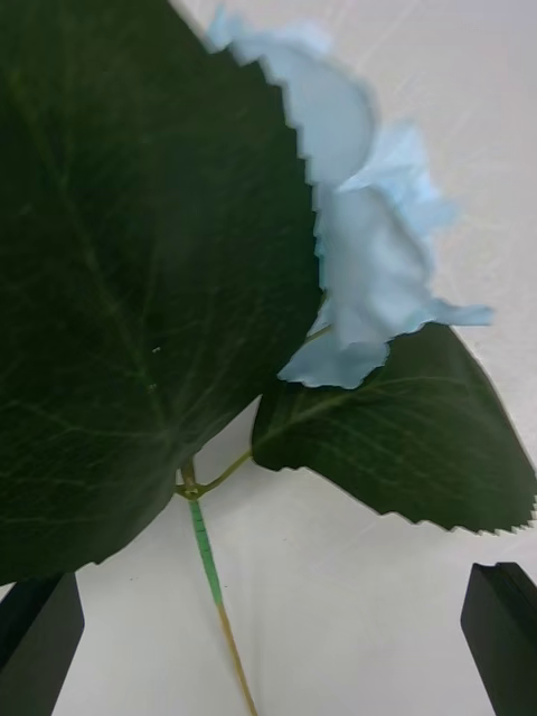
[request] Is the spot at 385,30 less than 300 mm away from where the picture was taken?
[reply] yes
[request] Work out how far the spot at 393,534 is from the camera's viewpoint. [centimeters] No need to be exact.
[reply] approximately 18 cm
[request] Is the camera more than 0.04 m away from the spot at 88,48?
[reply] yes
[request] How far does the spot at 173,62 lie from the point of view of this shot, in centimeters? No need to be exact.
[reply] approximately 8 cm
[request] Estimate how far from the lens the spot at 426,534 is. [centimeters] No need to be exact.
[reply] approximately 18 cm
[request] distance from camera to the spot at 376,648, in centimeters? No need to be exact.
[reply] approximately 19 cm
